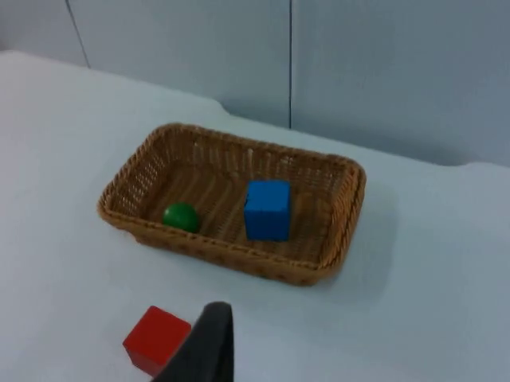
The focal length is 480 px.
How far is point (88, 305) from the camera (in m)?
0.545
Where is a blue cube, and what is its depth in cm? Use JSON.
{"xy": [268, 196], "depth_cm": 54.8}
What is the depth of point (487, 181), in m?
0.650
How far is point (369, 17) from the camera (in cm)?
60.2
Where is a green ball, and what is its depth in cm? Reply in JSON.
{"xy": [181, 216], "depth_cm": 55.9}
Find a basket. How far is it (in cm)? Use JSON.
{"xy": [197, 166], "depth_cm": 66.9}
